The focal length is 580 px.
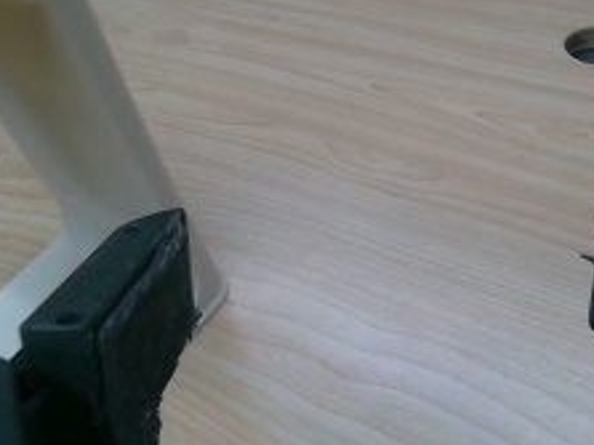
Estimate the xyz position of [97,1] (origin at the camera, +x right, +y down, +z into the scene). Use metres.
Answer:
(-0.190, -0.213, 0.563)

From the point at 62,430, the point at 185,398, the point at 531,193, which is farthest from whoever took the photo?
the point at 531,193

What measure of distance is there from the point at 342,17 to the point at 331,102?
112mm

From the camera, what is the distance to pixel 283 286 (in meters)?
0.286

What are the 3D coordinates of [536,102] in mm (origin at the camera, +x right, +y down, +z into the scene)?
(146, -73, 338)

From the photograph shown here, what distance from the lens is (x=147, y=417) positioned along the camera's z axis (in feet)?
0.265

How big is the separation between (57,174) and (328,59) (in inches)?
8.59

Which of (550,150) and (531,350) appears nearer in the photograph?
(531,350)

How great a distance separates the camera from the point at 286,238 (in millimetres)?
306

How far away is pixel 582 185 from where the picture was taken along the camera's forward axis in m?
0.289

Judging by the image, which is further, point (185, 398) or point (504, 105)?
point (504, 105)

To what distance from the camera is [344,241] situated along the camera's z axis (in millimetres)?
297

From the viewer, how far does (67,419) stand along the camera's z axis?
0.070 m

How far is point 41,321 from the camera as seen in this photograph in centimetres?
6.9

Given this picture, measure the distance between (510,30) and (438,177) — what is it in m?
0.157

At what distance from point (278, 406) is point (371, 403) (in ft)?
0.127

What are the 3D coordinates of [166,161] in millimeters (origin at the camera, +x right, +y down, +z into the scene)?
(-81, -39, 371)

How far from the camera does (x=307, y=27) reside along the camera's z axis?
45.1cm

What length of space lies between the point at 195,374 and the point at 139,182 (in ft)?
0.299

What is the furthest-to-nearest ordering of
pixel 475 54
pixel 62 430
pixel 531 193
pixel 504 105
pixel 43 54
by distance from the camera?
pixel 475 54
pixel 504 105
pixel 531 193
pixel 43 54
pixel 62 430

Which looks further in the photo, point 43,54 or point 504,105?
point 504,105

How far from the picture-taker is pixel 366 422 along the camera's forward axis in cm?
23.1

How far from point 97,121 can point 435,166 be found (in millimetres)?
186
